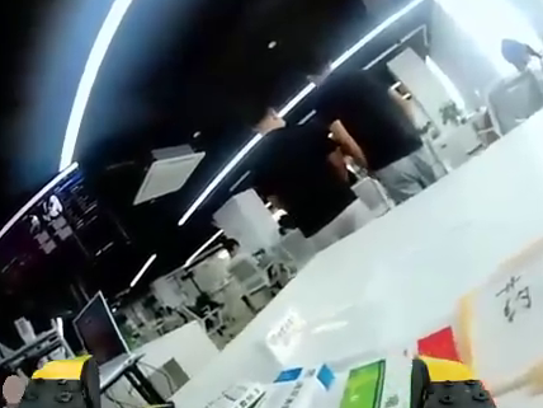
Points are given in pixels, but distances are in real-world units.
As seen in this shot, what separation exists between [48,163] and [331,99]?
2.601m

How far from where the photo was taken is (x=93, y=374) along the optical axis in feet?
0.240

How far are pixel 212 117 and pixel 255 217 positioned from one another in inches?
80.40

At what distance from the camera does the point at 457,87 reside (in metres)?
3.752

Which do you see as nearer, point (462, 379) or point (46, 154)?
point (462, 379)

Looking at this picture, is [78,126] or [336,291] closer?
[336,291]

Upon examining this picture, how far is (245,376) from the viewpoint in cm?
46.5

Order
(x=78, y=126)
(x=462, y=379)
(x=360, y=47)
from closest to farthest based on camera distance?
(x=462, y=379) < (x=78, y=126) < (x=360, y=47)

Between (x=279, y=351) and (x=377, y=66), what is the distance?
509.6 centimetres

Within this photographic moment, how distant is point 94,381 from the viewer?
0.235 feet

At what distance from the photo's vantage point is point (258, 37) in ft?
9.132

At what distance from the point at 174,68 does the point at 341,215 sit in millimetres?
2304

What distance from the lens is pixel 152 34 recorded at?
193.1 cm

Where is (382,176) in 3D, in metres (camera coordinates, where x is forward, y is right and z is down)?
(1.472, 0.645, -0.176)

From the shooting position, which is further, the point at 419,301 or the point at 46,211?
the point at 46,211

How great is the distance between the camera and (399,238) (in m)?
0.701

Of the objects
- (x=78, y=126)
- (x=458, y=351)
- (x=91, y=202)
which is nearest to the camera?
(x=458, y=351)

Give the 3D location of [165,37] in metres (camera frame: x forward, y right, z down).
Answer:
(2.048, -0.944, -1.617)

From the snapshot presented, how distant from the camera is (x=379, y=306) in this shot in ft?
1.373

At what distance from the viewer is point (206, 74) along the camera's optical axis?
284.9 centimetres

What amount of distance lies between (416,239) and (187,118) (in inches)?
130.17

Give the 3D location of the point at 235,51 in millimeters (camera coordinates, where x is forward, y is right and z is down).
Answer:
(2797, -386, -1819)

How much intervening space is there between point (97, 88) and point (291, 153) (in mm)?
1955
